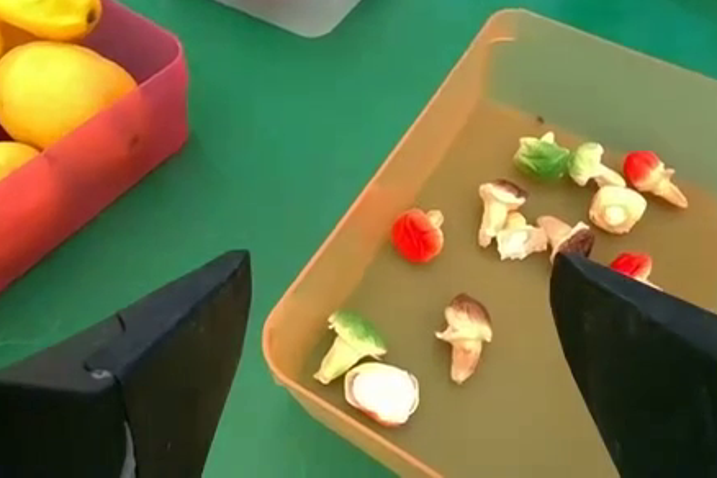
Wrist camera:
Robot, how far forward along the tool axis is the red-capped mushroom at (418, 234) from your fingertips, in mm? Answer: 154mm
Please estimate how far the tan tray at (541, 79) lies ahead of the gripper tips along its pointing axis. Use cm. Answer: 23.8cm
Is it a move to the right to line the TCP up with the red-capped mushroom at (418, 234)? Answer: yes
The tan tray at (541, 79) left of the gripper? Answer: no
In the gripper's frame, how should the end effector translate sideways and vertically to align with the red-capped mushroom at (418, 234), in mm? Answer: right 30mm and down 62mm
